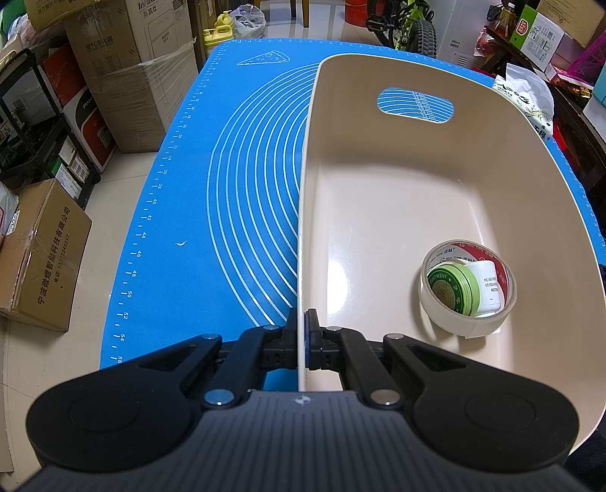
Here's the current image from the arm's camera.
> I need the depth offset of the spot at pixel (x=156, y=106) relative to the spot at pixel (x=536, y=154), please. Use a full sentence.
Measured from the camera, the spot at pixel (x=156, y=106) sits behind the spot at pixel (x=536, y=154) by 55.1cm.
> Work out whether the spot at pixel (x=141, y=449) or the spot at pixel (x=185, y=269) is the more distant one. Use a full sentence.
As for the spot at pixel (x=141, y=449) and the spot at pixel (x=185, y=269), the farther away is the spot at pixel (x=185, y=269).
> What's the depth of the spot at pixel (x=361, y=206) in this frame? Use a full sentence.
The camera is separated from the spot at pixel (x=361, y=206) by 26.4cm.
